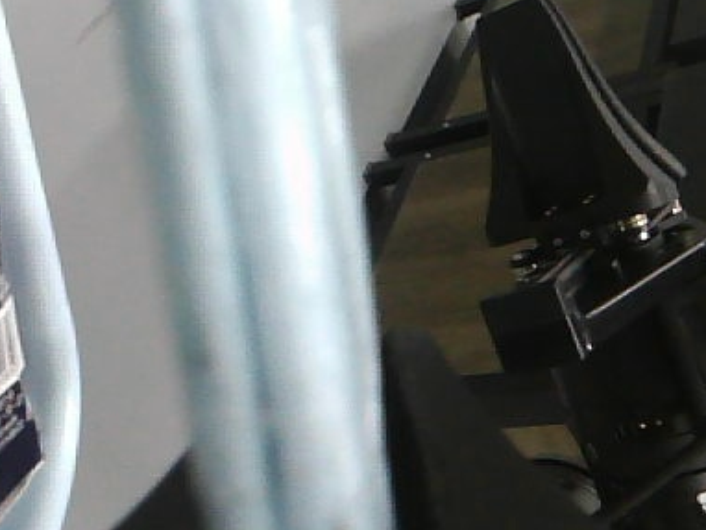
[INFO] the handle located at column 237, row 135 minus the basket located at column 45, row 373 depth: -7 inches
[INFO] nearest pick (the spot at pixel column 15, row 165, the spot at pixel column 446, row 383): the spot at pixel column 446, row 383
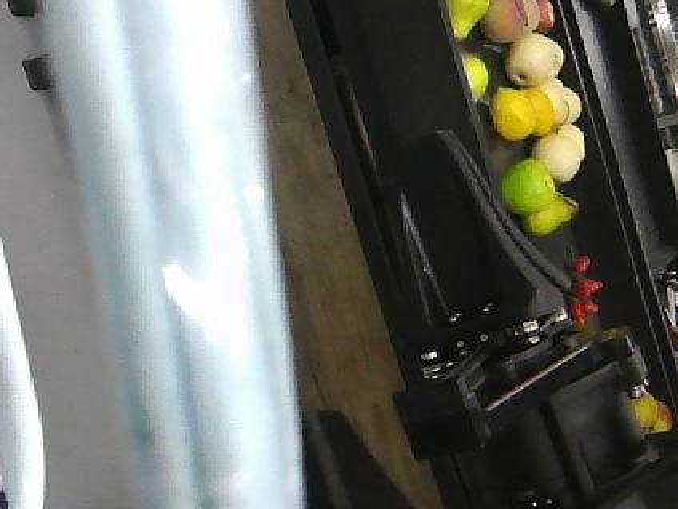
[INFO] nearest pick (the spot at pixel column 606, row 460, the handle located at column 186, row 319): the handle located at column 186, row 319
